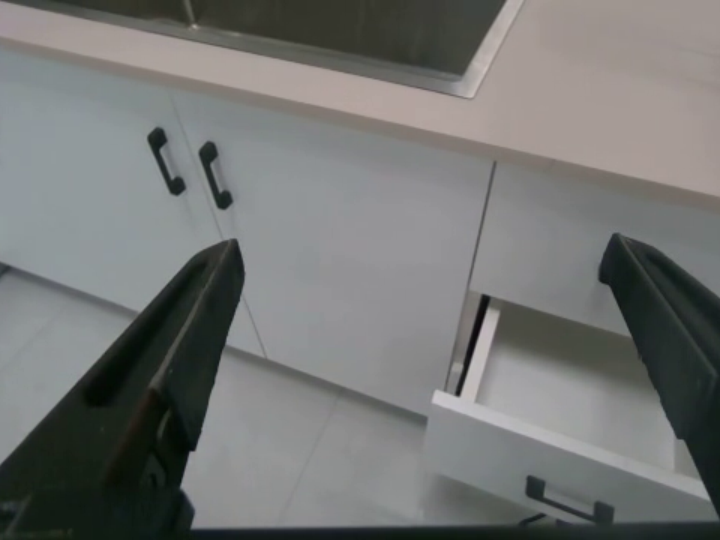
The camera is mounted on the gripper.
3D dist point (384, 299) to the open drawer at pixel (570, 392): 12.4 inches
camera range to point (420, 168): 19.9 inches
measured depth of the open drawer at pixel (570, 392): 28.1 inches
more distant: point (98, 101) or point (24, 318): point (24, 318)
